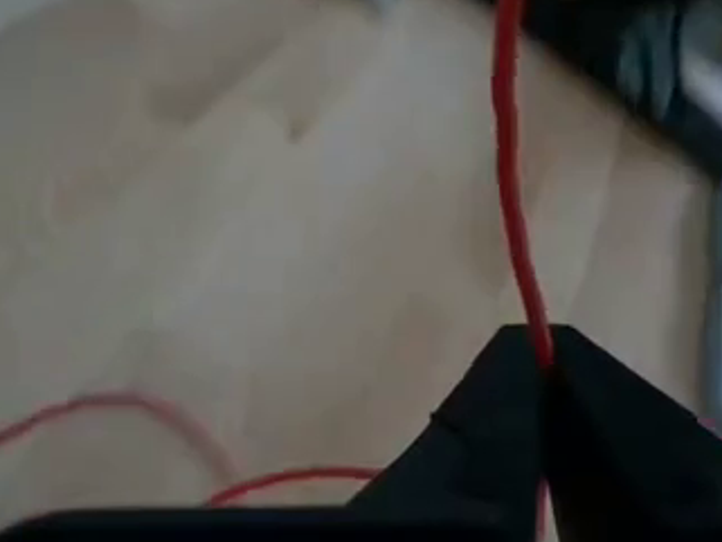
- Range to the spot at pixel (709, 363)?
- Around 406 mm.
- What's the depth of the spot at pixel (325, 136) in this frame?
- Around 387 mm.
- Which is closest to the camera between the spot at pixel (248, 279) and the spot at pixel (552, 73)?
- The spot at pixel (248, 279).
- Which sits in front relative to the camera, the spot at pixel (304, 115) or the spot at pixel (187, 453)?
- The spot at pixel (187, 453).
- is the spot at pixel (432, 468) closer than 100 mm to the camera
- Yes.
